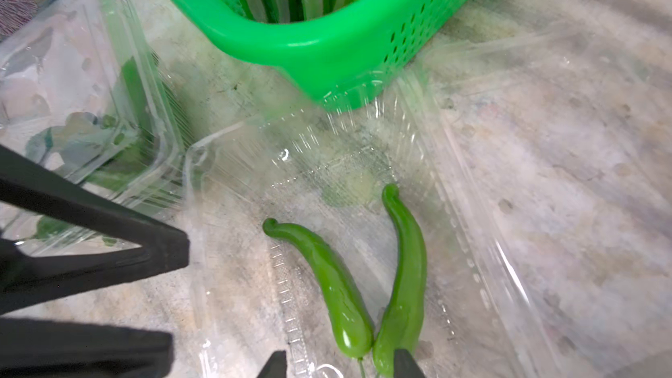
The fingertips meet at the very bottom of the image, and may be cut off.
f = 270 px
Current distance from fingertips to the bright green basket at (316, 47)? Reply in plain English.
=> The bright green basket at (316, 47) is located 4.4 inches from the end effector's fingertips.
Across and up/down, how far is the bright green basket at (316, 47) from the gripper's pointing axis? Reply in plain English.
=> The sideways and vertical offset from the gripper's axis to the bright green basket at (316, 47) is 0.4 inches left and 3.7 inches up.
